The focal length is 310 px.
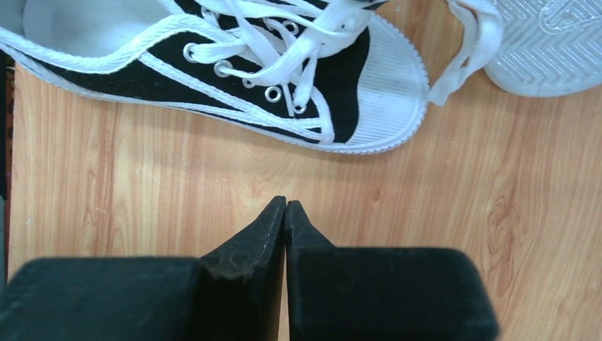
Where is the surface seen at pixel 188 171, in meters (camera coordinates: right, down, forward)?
(-0.079, 0.002, 0.219)

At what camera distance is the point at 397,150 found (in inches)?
8.82

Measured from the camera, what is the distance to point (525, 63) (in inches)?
7.39

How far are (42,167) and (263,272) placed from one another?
219 mm

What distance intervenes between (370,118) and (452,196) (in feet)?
0.35

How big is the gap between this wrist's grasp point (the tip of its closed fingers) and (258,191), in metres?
0.08

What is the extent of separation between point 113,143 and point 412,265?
232 millimetres

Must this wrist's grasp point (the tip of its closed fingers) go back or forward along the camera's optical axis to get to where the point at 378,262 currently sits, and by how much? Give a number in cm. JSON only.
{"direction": "back", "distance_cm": 11.6}

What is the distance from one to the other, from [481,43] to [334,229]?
0.504 feet

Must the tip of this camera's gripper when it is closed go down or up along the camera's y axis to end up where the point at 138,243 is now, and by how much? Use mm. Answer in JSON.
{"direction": "down", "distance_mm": 37}

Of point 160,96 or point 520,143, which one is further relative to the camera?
point 520,143

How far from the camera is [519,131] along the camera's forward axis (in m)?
0.23

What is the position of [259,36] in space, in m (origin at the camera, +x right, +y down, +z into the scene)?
(-0.018, -0.061, 0.141)

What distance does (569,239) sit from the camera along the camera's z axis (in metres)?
0.24

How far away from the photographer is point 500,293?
24.4 cm

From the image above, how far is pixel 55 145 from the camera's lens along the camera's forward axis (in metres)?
0.21

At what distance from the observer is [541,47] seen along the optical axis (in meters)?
0.18

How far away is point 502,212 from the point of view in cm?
23.5

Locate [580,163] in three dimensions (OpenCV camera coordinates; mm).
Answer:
(218, -4, 233)

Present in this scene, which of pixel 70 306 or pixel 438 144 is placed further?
pixel 438 144

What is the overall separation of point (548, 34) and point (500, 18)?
0.337ft

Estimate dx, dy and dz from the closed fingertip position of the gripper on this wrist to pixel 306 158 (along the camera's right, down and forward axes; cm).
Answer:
(1.2, -2.6, 7.2)

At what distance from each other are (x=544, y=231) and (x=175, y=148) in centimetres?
29.0

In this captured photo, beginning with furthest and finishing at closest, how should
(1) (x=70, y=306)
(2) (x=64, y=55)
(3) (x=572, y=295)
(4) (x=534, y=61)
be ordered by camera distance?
(3) (x=572, y=295) → (4) (x=534, y=61) → (2) (x=64, y=55) → (1) (x=70, y=306)

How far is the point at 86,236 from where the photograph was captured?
22.1cm

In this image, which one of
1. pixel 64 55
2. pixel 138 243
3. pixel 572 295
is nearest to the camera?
pixel 64 55

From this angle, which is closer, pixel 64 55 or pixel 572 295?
pixel 64 55
